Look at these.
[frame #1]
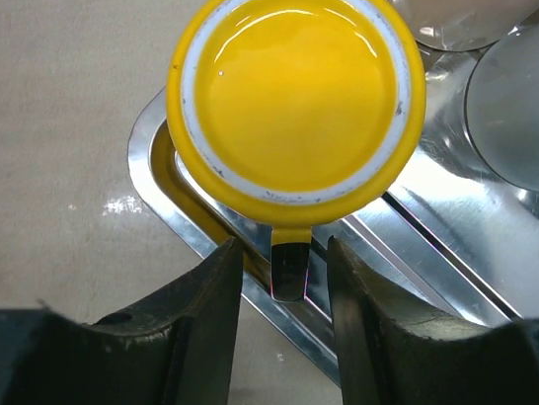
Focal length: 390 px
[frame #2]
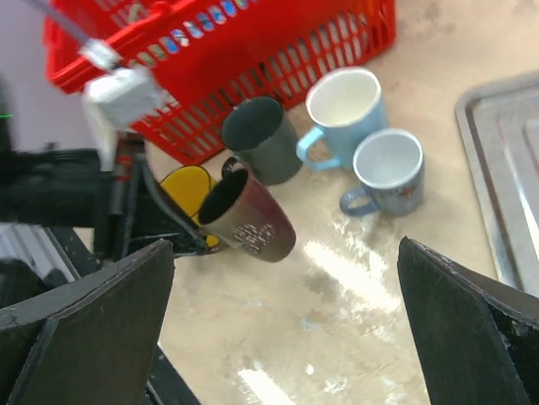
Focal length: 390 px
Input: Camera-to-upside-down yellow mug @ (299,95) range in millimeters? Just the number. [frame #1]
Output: 115
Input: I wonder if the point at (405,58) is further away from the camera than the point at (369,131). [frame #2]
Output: Yes
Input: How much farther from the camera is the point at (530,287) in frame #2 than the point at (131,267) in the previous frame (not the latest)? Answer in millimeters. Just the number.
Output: 139
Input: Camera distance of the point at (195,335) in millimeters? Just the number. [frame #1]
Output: 75
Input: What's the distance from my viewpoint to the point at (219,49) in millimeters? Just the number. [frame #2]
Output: 471
